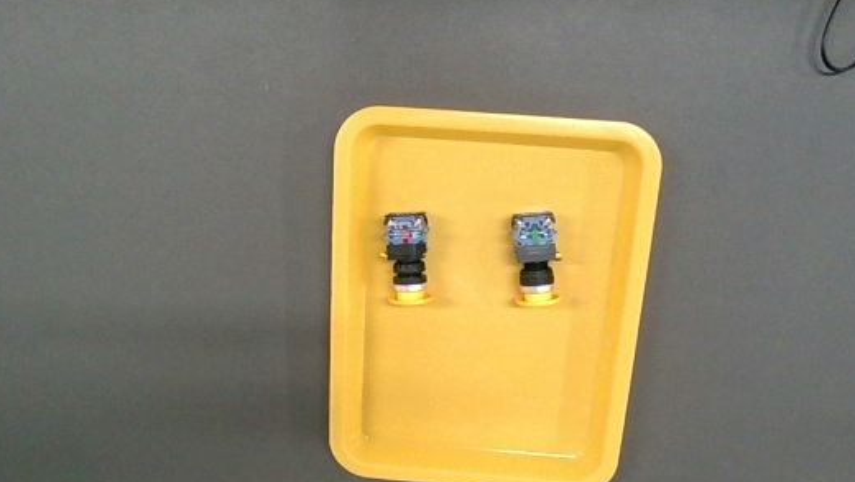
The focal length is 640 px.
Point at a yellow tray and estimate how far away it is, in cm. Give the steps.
Location: (469, 387)
Endpoints: (332, 287), (640, 312)
Size in pixels = sqrt((640 - 332)^2 + (312 - 287)^2) = 309 px
True size: about 26.3 cm
Depth = focal length * true size / size in pixels = 640 * 26.3 / 309 = 54.5 cm
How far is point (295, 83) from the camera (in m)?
0.536
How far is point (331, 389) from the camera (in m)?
0.577
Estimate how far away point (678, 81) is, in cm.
51.3
